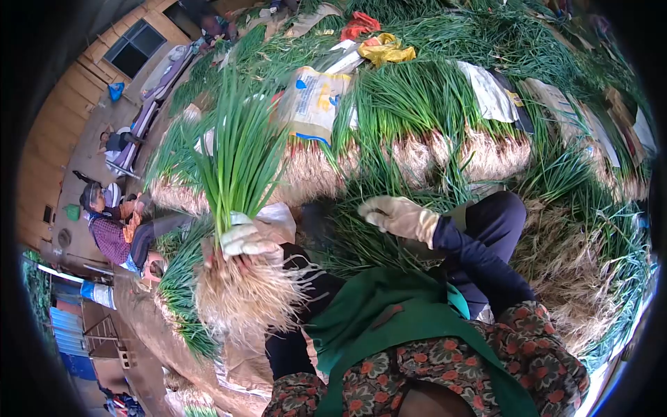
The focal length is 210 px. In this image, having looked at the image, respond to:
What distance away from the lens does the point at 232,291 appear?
0.237 meters

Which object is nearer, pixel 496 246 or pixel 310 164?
pixel 496 246

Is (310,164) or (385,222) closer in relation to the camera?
(385,222)

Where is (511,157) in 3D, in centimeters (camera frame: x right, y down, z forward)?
(67.7, -20.7, 63.0)

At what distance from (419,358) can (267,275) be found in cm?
23.1

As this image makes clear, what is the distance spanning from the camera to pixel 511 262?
1.906ft

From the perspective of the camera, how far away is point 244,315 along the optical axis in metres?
0.235

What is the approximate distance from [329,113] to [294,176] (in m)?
0.301

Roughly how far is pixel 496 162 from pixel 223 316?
36.28 inches

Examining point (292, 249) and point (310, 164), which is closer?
point (292, 249)

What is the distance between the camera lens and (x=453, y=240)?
0.298 m

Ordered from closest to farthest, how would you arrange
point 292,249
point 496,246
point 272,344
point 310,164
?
point 272,344
point 496,246
point 292,249
point 310,164

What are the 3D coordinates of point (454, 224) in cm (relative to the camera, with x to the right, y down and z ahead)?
(18.2, 2.5, 31.0)

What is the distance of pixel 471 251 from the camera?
0.933 ft

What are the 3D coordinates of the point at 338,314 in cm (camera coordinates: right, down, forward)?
(-0.6, 23.2, 43.3)

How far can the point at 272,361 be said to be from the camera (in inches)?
12.38

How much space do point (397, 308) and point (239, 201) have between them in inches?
12.21

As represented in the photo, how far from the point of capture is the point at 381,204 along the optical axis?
14.80 inches

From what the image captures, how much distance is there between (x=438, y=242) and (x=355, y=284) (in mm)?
232

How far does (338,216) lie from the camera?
864 millimetres

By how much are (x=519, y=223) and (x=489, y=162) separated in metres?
0.390

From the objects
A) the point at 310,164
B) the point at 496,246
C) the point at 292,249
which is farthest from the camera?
the point at 310,164

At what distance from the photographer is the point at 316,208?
3.105ft
